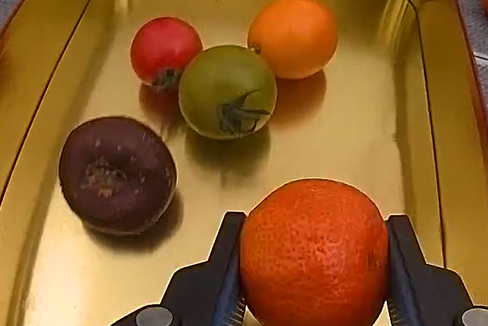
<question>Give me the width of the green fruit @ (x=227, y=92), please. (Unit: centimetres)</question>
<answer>Roughly 3.7 centimetres.</answer>
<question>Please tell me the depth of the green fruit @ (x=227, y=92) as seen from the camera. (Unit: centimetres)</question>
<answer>The green fruit @ (x=227, y=92) sits about 17.4 centimetres away.</answer>
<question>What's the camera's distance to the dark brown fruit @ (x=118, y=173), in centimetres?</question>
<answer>Roughly 15.1 centimetres from the viewpoint.</answer>
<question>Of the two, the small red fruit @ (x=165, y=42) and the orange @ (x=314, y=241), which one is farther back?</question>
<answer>The small red fruit lies farther out.</answer>
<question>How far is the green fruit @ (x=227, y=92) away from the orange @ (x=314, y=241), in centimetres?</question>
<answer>I get 9.3 centimetres.</answer>
